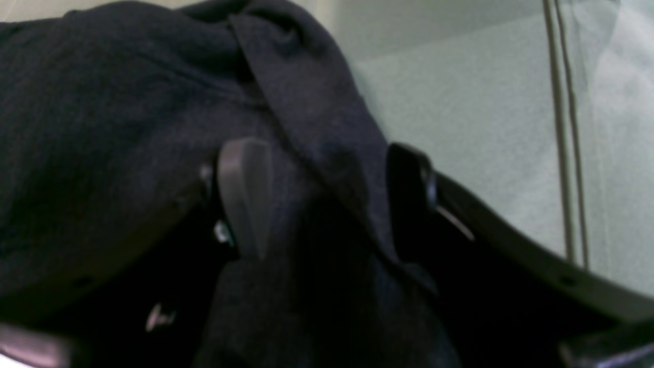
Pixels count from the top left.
- distance from camera to pixel (416, 91)? Report lengths in centimetres.
= 16.0
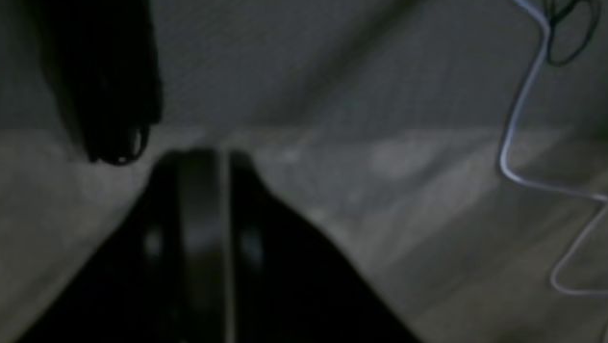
- distance from camera to pixel (56, 173)? Report lengths in centimetres.
= 75.6
